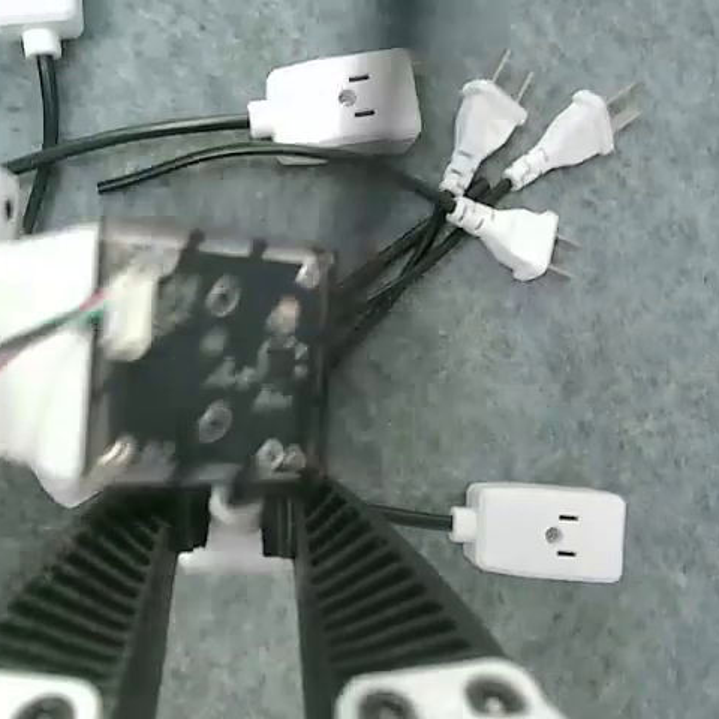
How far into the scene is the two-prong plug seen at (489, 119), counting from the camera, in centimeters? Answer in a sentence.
Measured from the camera, the two-prong plug seen at (489, 119) is 24.2 centimeters away.
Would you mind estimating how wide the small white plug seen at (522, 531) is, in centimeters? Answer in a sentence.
From the image, the width of the small white plug seen at (522, 531) is estimated at 3.1 centimeters.
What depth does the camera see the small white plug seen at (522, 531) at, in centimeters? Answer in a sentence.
The depth of the small white plug seen at (522, 531) is 23.0 centimeters.
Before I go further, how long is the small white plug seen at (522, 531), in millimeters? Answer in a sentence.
Judging from the image, the small white plug seen at (522, 531) is about 57 millimeters long.
